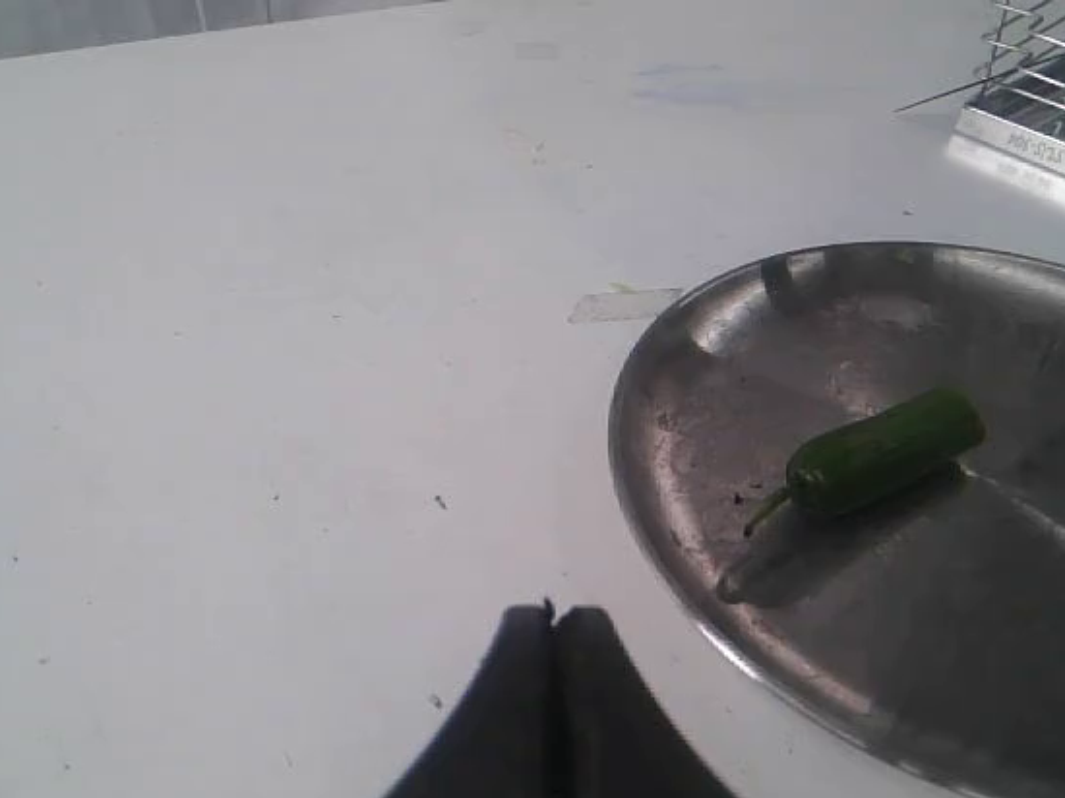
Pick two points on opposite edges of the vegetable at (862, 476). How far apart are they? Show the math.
Actual size ≈ 2.6 cm
Edge pixels: (843, 426), (873, 504)
Size in the image = √((873 − 843)² + (504 − 426)²) = 84 px
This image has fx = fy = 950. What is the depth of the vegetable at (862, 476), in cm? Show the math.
Depth = focal length × actual size ÷ size in the image = 950 × 2.6 ÷ 84 = 29.4 cm
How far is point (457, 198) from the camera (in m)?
0.466
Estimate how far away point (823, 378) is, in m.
0.350
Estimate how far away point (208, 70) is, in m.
0.594
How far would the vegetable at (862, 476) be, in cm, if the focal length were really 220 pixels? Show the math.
Depth = focal length × actual size ÷ size in the image = 220 × 2.6 ÷ 84 = 6.8 cm
